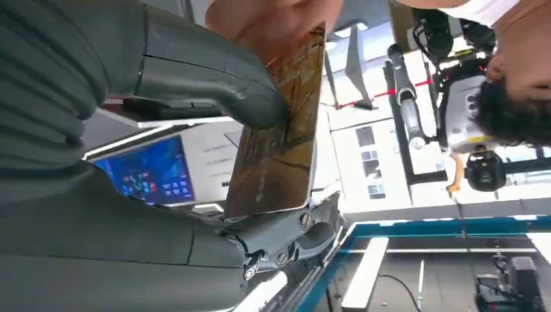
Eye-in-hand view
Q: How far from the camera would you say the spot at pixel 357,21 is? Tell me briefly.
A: Roughly 341 cm.
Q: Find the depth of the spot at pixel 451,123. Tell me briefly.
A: About 154 cm from the camera.
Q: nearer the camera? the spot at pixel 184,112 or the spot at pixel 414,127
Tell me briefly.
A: Going with the spot at pixel 184,112.
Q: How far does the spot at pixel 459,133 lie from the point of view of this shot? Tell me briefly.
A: Roughly 151 cm from the viewpoint.
